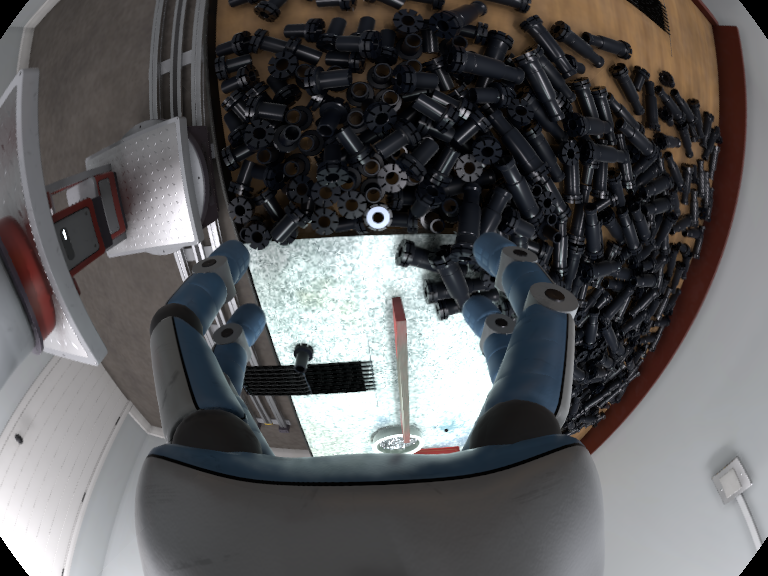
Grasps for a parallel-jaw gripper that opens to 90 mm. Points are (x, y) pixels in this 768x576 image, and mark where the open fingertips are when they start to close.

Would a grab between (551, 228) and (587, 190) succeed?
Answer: No

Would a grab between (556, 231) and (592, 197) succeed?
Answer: No

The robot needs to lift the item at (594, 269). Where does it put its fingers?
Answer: [[572, 267], [605, 235]]

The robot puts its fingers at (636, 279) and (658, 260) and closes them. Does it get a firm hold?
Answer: No

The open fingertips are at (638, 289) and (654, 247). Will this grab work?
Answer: Yes

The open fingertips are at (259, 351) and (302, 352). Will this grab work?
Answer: No

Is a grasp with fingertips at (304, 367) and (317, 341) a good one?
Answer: Yes

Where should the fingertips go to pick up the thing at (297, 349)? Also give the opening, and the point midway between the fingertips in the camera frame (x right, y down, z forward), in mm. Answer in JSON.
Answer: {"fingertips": [[281, 351], [325, 352]], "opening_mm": 54, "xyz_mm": [-94, 75, 305]}

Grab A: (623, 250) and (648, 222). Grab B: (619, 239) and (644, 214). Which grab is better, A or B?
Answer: A

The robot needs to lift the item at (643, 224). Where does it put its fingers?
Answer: [[617, 248], [652, 219]]

